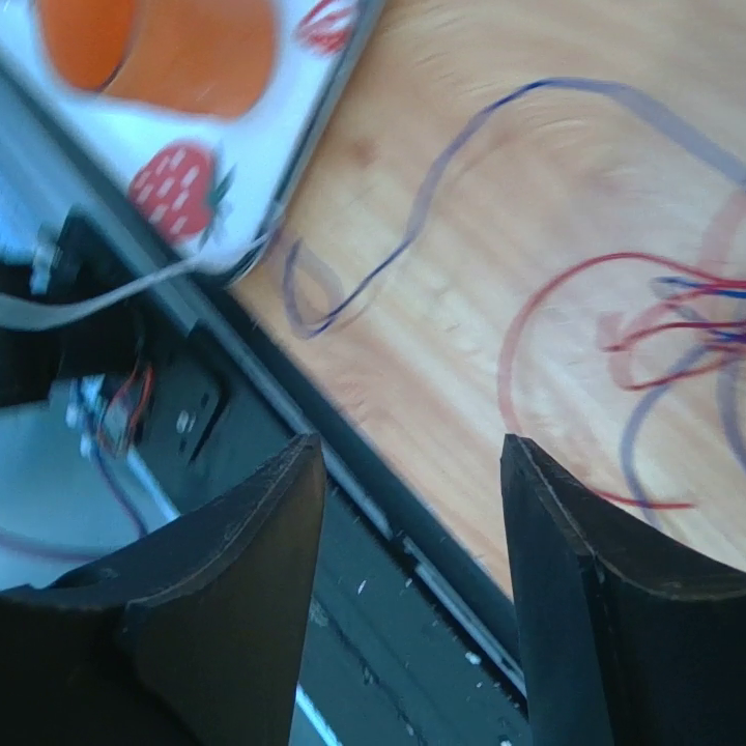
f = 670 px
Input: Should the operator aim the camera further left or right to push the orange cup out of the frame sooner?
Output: right
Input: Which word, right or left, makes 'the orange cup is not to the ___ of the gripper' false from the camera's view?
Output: left
